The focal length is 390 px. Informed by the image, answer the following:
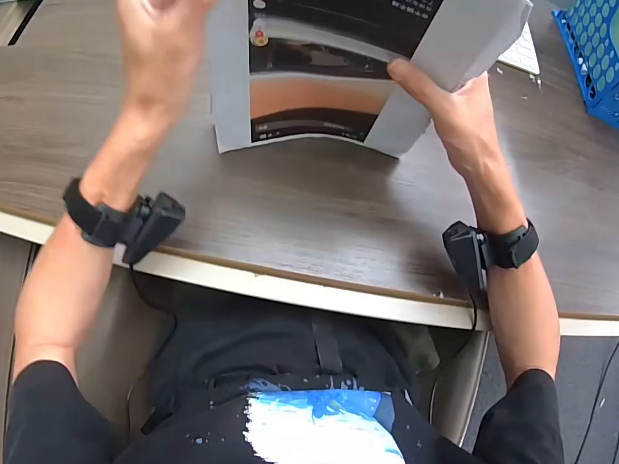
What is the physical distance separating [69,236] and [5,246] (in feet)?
1.119

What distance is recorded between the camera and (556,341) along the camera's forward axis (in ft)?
1.208

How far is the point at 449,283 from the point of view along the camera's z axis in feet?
1.403

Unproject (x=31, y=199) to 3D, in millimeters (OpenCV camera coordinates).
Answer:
(-319, -37, 372)

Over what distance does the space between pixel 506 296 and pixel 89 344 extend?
0.510 meters

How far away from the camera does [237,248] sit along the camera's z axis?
405mm

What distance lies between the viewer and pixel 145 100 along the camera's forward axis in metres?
0.233

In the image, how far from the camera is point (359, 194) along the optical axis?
449mm

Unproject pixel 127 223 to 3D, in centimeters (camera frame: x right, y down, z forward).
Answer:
(-14.9, -0.7, 29.9)

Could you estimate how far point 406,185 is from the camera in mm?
460

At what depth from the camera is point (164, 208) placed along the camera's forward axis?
0.309 meters

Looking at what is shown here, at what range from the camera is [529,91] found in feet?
1.802

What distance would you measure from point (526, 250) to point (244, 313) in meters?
0.310

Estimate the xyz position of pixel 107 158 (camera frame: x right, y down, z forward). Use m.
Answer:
(-0.141, -0.053, 0.247)

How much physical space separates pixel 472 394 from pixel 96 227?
54.5cm

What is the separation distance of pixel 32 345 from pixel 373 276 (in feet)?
1.122

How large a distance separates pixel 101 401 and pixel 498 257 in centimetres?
52.0

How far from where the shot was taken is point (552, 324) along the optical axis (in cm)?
36.2
